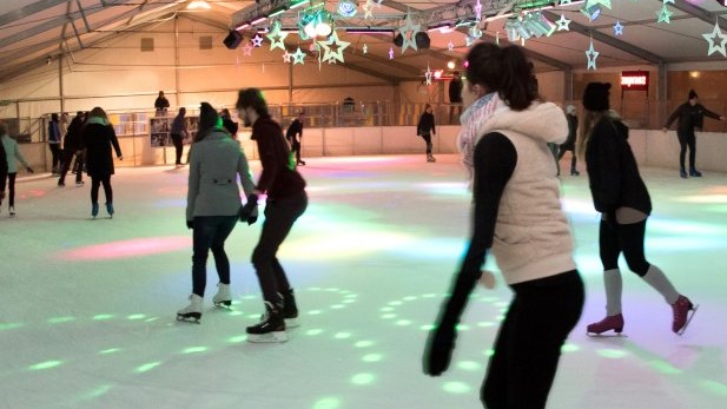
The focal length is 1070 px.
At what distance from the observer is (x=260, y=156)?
20.1 feet

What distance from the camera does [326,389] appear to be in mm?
4904

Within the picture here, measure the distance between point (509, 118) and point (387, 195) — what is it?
1257cm

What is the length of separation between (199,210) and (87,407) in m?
1.92

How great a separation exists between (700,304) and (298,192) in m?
2.69

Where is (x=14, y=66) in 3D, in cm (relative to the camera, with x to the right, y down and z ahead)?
(-925, -365, 2940)

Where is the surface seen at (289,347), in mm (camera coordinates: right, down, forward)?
(-401, 774, 5828)

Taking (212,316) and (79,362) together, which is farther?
(212,316)

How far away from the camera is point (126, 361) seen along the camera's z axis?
5602 mm

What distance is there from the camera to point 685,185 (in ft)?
55.3

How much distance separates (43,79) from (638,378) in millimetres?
29052

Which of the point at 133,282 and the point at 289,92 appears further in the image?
the point at 289,92

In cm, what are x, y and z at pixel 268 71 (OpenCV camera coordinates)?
(-300, -420, 3436)

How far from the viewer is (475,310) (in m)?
6.72

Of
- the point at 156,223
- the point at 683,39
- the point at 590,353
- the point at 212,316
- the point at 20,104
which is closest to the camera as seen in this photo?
the point at 590,353

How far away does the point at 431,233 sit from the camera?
35.3 feet

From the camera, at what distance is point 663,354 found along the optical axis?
5460 millimetres

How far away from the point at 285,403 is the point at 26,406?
3.72 ft

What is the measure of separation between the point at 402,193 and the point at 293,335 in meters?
9.59

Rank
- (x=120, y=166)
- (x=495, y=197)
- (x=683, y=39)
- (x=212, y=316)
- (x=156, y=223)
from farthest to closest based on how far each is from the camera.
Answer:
(x=120, y=166)
(x=683, y=39)
(x=156, y=223)
(x=212, y=316)
(x=495, y=197)

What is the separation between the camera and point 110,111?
31.6 meters

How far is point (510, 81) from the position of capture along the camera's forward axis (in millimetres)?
2971

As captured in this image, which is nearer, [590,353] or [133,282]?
[590,353]
